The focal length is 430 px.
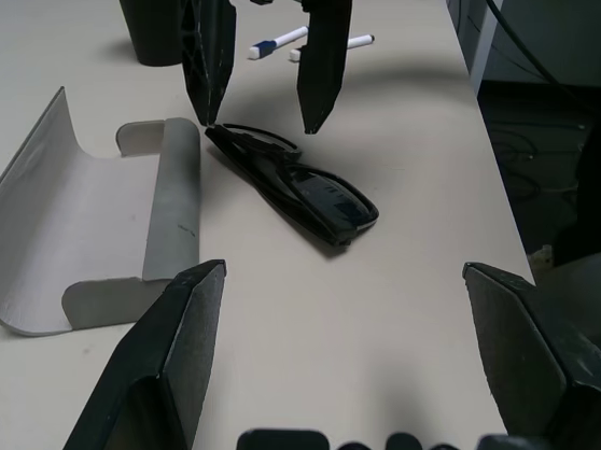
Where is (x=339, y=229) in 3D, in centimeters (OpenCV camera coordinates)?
(2.1, 0.2, 21.7)

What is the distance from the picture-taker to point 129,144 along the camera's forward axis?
0.967 feet

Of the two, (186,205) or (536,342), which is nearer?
(536,342)

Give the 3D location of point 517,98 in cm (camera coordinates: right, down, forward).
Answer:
(99.4, -57.9, 190.4)

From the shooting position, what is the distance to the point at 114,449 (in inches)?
2.56

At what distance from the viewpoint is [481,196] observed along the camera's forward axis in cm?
25.7

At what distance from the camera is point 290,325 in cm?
18.8

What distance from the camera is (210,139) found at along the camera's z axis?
0.319 meters

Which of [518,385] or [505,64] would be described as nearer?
[518,385]

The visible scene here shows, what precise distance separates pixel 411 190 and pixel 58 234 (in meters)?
0.210

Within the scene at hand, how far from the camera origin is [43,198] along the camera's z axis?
0.234m

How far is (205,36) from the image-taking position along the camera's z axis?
0.182 meters

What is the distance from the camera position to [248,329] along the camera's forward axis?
187 millimetres

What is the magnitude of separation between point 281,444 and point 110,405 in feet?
0.098

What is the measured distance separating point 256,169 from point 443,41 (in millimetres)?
337

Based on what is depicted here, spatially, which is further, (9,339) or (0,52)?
(0,52)

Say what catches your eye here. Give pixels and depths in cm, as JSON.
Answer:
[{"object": "sunglasses", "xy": [295, 185], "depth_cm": 24.2}, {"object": "open case", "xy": [97, 225], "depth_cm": 24.4}]

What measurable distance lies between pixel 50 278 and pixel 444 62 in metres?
0.399
